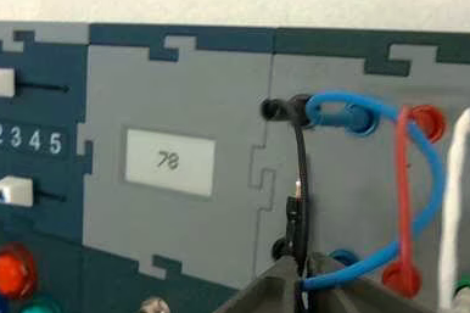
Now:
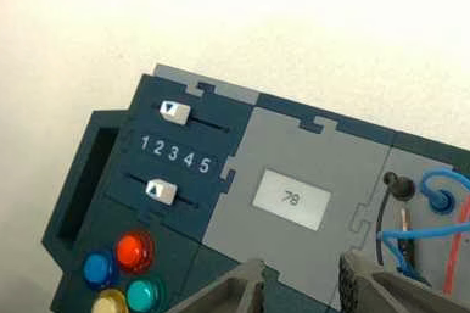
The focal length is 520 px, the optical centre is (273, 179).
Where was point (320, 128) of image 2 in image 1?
[175, 53]
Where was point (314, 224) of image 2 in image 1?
[206, 189]
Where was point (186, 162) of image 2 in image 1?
[34, 145]
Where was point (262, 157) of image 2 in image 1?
[117, 114]
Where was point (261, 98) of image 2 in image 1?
[92, 31]
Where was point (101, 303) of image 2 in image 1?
out of view
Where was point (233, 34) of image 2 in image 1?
out of view
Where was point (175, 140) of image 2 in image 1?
[13, 119]
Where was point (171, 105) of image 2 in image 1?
out of view
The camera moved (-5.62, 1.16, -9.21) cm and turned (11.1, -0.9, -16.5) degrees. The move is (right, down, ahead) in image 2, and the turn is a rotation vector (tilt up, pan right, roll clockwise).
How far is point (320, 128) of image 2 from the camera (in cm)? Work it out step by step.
In image 1: (175, 53)
Lens distortion: small
Corrected for the turn = (175, 53) rotated by (-11.1, 0.9, 16.5) degrees = (211, 134)
Disparity in x = 211 - 320 = -109 px
Pixels from centre = 211 - 273 = -62 px
Depth = (focal length * move right - pixels from centre * move ahead) / disparity = (520 * (-5.62) - (-62) * (-9.21)) / (-109) = (-2922.4 - 571.02) / (-109) = -3493.42 / (-109) = 32.0 cm
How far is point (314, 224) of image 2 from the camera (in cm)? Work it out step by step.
In image 1: (206, 189)
Lens distortion: small
Corrected for the turn = (206, 189) rotated by (-11.1, 0.9, 16.5) degrees = (198, 271)
Disparity in x = 198 - 314 = -116 px
Pixels from centre = 198 - 273 = -75 px
Depth = (focal length * move right - pixels from centre * move ahead) / disparity = (520 * (-5.62) - (-75) * (-9.21)) / (-116) = (-2922.4 - 690.75) / (-116) = -3613.15 / (-116) = 31.1 cm
